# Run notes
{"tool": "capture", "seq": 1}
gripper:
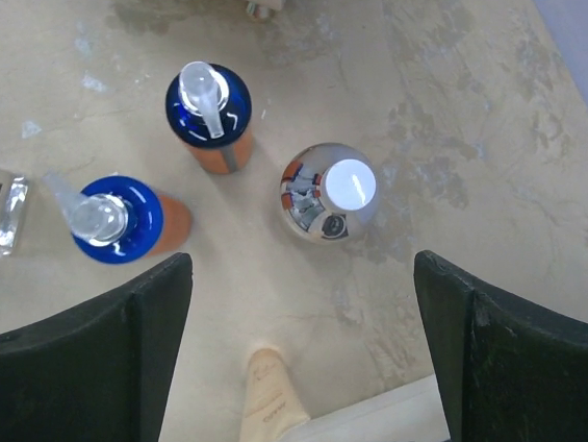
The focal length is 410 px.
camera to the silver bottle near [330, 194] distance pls Approx. 0.235 m.
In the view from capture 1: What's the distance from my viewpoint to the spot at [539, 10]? Approx. 0.435 m.
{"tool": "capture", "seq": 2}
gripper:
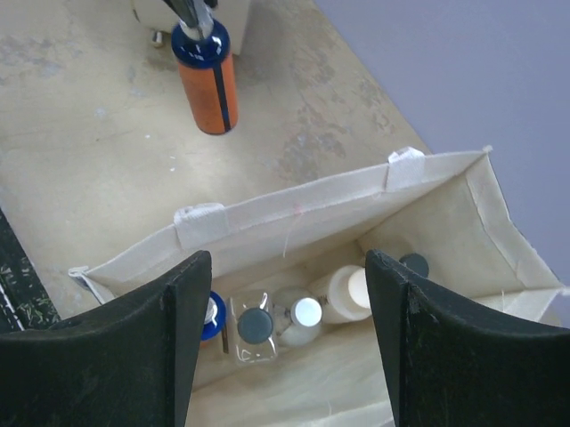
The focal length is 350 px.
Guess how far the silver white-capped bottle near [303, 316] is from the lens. Approx. 0.374 m.
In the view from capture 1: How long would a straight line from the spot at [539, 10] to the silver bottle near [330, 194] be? Approx. 0.387 m.
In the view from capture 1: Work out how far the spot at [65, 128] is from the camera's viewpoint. Approx. 0.380 m.
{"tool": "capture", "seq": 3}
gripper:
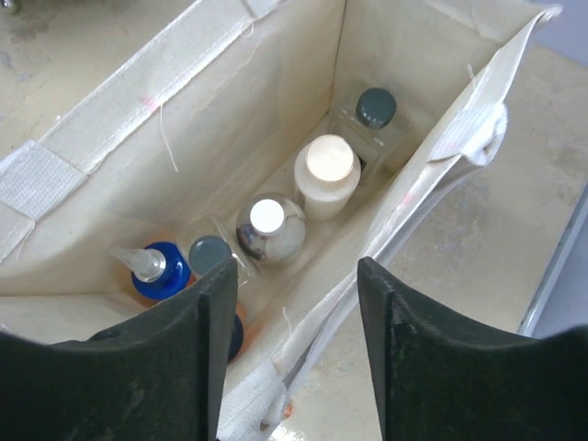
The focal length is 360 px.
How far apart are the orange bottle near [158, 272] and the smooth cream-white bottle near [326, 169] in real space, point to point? Approx. 0.179 m.
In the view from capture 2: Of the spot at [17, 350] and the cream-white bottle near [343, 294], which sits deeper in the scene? The cream-white bottle near [343, 294].
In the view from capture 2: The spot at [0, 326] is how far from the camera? Approx. 0.435 m.
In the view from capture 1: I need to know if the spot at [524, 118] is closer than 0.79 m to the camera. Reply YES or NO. YES.
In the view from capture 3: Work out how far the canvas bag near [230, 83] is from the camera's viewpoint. Approx. 0.256 m.
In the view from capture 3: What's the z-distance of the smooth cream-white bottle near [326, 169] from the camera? Approx. 0.345 m.
